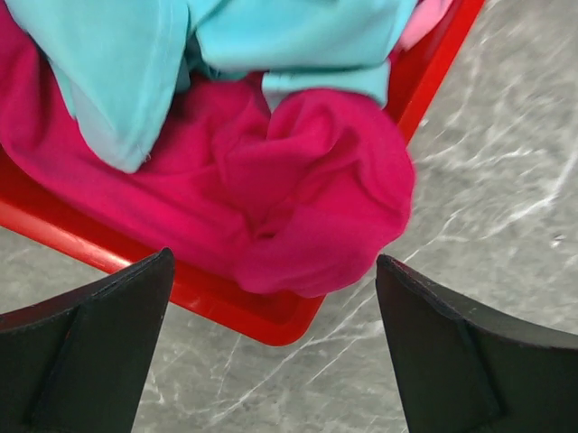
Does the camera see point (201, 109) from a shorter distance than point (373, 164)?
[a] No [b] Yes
a
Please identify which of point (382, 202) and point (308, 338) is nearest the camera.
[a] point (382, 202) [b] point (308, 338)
a
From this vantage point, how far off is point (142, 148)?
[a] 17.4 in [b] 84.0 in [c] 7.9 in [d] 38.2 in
c
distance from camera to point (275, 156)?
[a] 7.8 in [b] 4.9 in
a
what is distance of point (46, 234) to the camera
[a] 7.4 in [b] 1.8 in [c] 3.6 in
a
